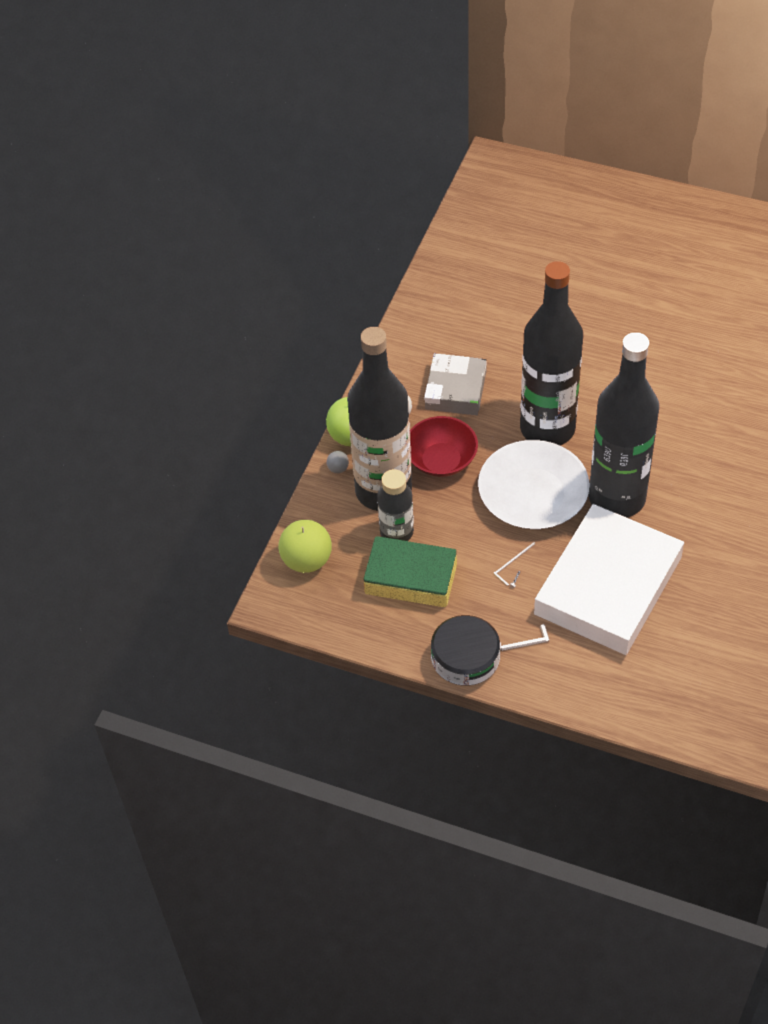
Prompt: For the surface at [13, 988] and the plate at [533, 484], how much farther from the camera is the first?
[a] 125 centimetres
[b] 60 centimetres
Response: b

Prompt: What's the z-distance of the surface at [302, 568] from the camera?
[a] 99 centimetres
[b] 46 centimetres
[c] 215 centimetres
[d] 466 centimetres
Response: c

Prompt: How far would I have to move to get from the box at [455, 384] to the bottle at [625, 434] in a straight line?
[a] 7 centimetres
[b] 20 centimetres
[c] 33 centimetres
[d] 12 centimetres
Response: c

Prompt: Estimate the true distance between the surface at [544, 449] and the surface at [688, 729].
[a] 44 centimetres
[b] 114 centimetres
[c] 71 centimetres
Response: a

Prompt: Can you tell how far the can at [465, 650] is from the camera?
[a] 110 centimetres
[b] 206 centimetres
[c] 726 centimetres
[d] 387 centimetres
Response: b

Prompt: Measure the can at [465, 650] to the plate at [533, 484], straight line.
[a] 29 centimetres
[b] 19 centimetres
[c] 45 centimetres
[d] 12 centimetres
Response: a

